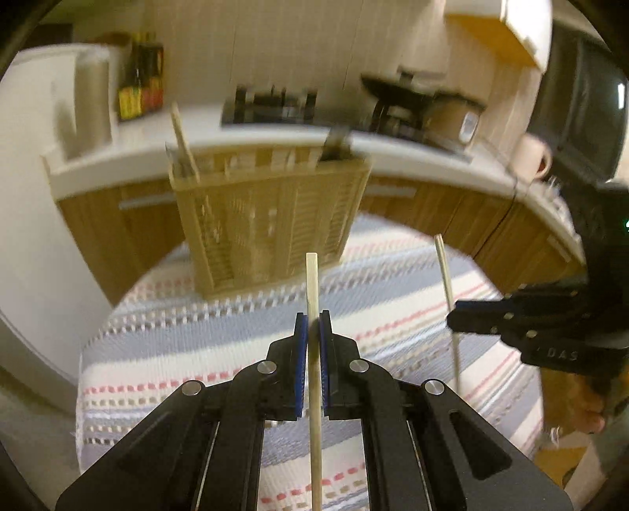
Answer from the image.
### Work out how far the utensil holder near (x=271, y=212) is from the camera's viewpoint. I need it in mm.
Around 205 millimetres.

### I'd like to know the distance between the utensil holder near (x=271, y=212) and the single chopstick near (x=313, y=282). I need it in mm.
Around 97 millimetres, point to point.

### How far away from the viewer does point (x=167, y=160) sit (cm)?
That's 29.9 centimetres.

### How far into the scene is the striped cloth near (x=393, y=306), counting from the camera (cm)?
I'd estimate 28.2 centimetres.

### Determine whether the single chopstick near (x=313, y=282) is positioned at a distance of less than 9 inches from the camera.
yes

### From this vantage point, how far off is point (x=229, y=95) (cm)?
Point (x=229, y=95) sits about 69.3 centimetres away.

